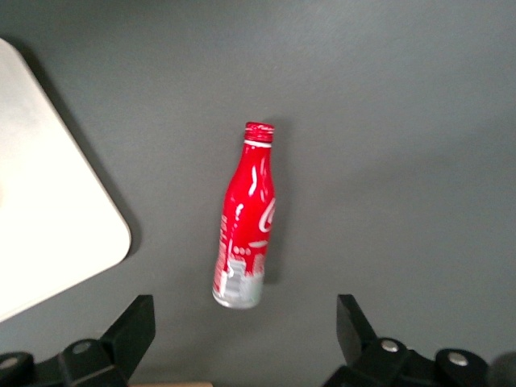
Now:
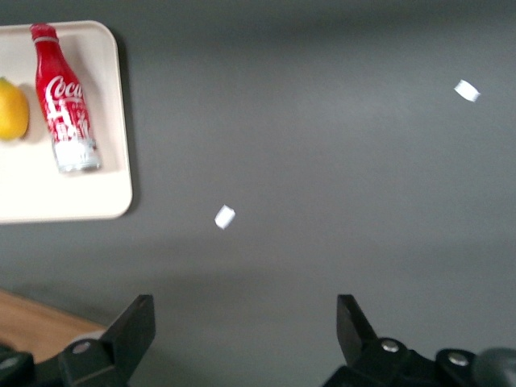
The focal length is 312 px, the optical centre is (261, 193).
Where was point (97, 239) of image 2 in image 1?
[113, 294]
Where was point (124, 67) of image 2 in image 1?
[43, 77]
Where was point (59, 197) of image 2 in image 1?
[48, 266]
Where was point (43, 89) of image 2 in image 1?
out of view
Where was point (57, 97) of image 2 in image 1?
out of view
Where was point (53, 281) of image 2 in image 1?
hidden
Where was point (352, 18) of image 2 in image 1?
out of view
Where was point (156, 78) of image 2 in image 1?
[88, 73]
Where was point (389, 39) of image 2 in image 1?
out of view
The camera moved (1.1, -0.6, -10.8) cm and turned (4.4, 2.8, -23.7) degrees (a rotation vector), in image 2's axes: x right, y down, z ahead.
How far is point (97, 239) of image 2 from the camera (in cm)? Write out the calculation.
Match in image 1: (113, 294)
Lens distortion: small
With the camera's turn undone = (113, 294) rotated by (-4.4, -2.8, 23.7) degrees = (56, 248)
Parallax in x = 56 − 97 = -41 px
Pixels from centre = 56 − 261 = -205 px
Depth = (focal length × move right − pixels from centre × move ahead) / parallax = (312 × 1.1 − (-205) × (-10.8)) / (-41) = (343.2 − 2214) / (-41) = -1870.8 / (-41) = 45.6 cm
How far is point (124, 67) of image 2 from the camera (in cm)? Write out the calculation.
Match in image 1: (43, 77)
Lens distortion: small
With the camera's turn undone = (43, 77) rotated by (-4.4, -2.8, 23.7) degrees = (89, 20)
Parallax in y = 20 − 67 = -47 px
Pixels from centre = 20 − 193 = -173 px
Depth = (focal length × move down − pixels from centre × move ahead) / parallax = (312 × (-0.6) − (-173) × (-10.8)) / (-47) = (-187.2 − 1868.4) / (-47) = -2055.6 / (-47) = 43.7 cm
